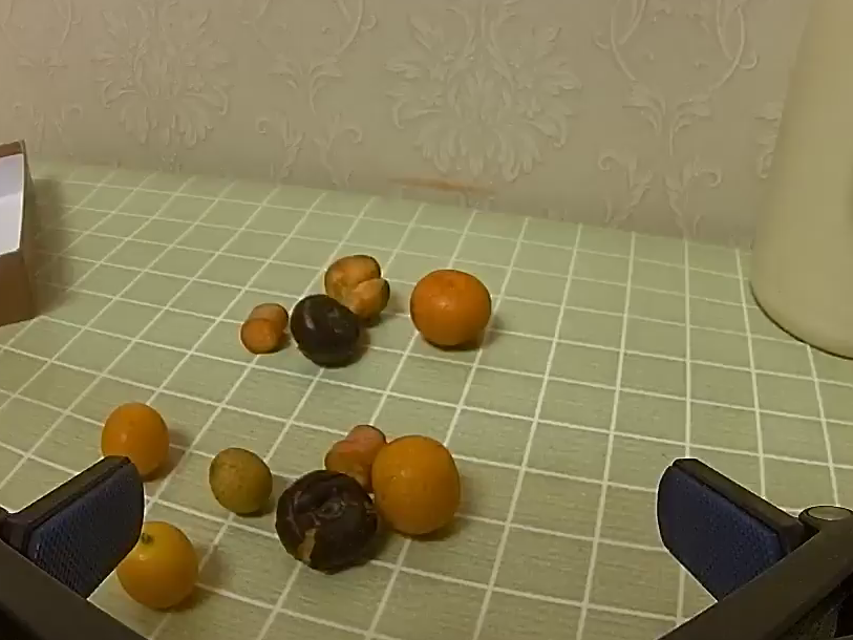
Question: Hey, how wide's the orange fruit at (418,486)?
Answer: Around 3 cm.

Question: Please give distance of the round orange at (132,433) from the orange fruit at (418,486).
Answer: Around 13 cm.

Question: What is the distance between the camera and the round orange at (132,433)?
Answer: Around 34 cm.

